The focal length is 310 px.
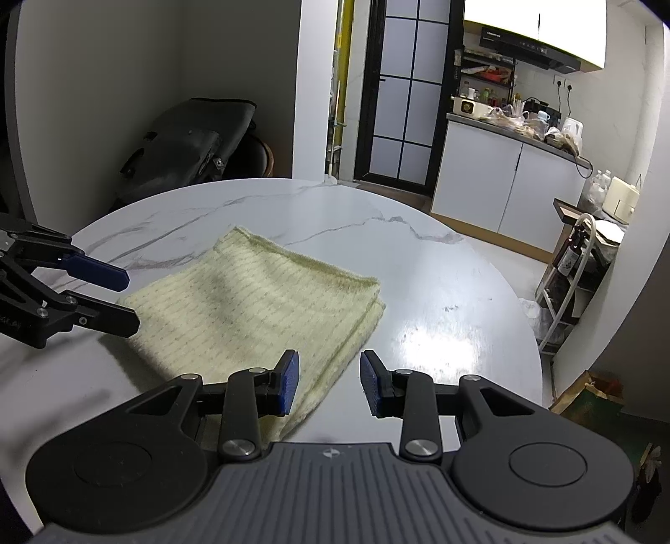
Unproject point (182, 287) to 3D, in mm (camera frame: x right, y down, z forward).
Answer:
(-125, 4, 239)

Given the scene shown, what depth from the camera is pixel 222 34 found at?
26.74 inches

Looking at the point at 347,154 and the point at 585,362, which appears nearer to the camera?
the point at 585,362

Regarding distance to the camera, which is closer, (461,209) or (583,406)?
(583,406)

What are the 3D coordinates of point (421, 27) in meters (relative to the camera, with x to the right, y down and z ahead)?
(0.672, -1.928, 1.676)

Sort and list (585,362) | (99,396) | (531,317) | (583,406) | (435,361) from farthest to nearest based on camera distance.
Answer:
(531,317) > (585,362) > (583,406) > (435,361) > (99,396)

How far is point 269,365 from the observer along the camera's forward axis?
0.595 feet

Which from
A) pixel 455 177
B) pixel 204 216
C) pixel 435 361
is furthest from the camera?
pixel 455 177

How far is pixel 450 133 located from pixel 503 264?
0.874 m

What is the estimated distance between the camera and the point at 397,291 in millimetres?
283

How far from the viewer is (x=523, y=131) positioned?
145.2 centimetres

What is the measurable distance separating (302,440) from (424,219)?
1.148ft

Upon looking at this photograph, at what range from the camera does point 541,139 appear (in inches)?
56.94

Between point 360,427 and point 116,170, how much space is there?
3.233ft

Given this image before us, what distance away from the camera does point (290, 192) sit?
18.10 inches

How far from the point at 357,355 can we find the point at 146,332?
150 mm

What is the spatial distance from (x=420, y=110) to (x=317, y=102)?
1.612 metres

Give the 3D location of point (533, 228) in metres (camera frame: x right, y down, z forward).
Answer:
(1.324, -0.360, 1.718)

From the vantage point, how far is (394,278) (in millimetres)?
299

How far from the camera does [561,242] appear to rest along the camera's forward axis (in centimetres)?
118.9

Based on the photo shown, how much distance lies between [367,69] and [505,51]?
3.552 feet

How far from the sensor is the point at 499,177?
1.657 m

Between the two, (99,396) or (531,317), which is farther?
(531,317)
